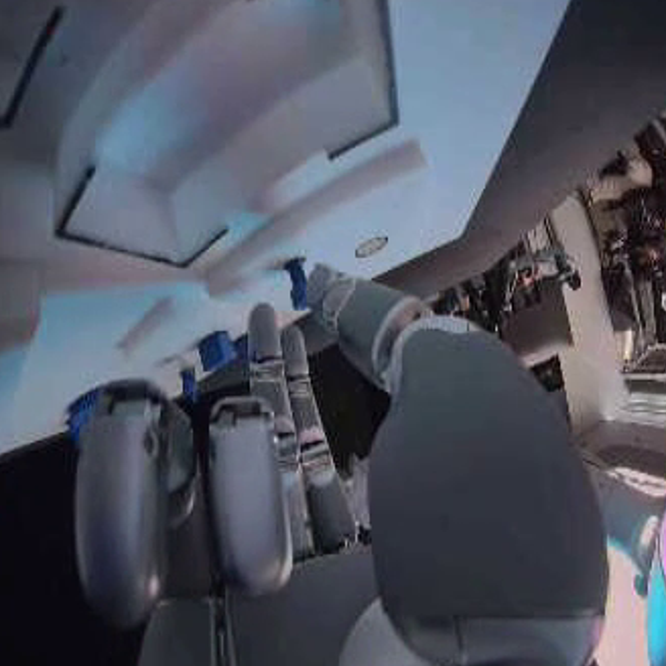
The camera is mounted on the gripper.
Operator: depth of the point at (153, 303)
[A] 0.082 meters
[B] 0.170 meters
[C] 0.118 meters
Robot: C
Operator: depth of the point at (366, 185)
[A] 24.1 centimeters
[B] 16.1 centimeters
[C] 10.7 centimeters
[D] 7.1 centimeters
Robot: C
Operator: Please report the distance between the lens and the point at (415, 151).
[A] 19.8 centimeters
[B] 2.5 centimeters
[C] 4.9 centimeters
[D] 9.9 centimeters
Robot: D
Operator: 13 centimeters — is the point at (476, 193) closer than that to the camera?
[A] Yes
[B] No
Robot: B
